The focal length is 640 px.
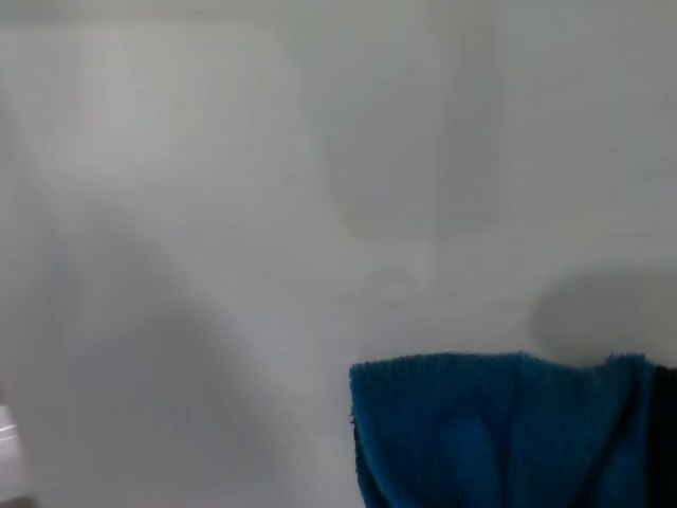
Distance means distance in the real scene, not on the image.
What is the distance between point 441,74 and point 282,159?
64 mm

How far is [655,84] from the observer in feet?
0.715

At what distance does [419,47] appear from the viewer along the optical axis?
227 millimetres

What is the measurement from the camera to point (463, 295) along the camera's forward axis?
0.737 feet

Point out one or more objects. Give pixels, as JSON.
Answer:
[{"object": "blue rag", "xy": [498, 428]}]

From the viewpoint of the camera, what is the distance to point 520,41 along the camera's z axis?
0.732 ft

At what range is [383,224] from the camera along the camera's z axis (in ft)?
0.746

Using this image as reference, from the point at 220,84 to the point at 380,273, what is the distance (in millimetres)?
92

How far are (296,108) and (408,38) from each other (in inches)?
1.84

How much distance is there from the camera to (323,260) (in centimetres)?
23.1

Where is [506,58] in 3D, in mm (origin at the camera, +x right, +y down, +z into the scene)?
(55, -68, 223)

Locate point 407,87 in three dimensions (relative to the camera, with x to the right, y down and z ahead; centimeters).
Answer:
(2.2, -5.9, 22.7)

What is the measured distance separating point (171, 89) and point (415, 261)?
111 millimetres

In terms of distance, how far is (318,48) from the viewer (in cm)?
23.3

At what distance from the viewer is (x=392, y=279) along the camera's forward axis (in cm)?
22.8
